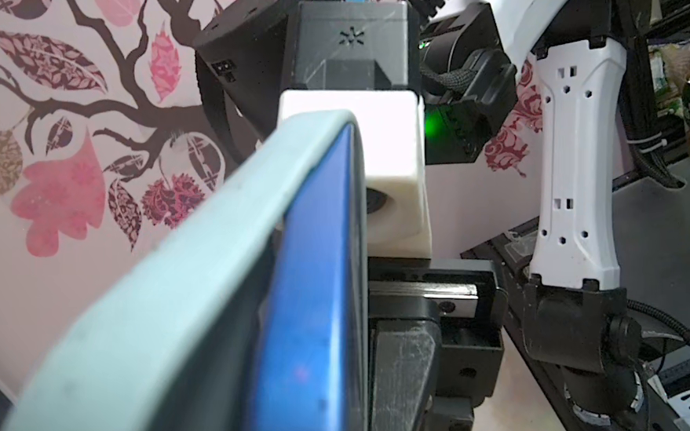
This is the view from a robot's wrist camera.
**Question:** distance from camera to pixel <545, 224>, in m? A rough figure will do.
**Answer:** 0.45

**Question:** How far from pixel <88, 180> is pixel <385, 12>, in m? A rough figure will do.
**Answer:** 0.67

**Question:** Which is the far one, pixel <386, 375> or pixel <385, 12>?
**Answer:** pixel <386, 375>

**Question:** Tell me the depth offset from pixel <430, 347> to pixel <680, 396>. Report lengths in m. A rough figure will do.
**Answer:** 0.33

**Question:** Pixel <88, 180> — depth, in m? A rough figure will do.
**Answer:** 0.69

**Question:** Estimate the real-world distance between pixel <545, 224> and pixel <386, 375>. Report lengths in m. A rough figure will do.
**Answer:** 0.35

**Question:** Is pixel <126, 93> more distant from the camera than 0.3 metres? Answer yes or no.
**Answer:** Yes

